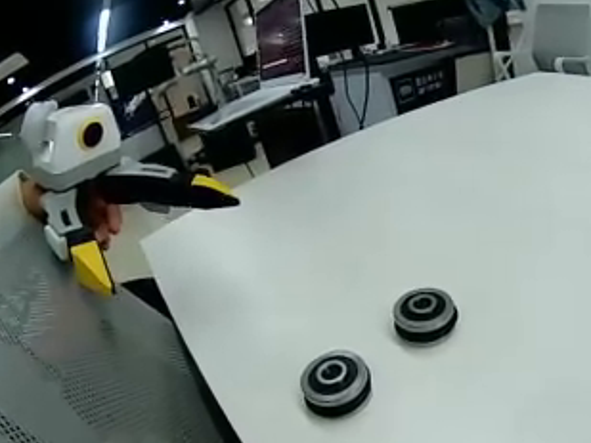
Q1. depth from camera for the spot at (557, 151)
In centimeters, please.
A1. 46.4

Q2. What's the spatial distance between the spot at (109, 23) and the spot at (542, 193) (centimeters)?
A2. 585.4

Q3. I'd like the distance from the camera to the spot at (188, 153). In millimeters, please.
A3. 4196

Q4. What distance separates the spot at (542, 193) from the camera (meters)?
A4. 0.376

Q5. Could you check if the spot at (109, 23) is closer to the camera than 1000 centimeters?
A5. Yes.

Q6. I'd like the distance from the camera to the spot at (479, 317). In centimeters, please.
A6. 25.3

